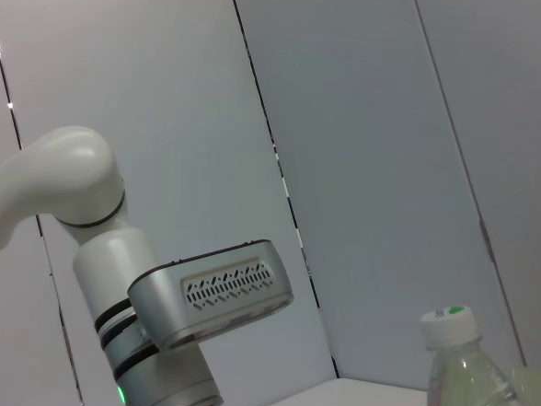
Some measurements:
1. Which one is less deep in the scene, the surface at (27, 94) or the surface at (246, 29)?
The surface at (27, 94), I think.
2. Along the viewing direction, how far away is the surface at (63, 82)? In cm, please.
It's about 87.2 cm away.
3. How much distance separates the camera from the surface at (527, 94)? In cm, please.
The depth is 54.2 cm.
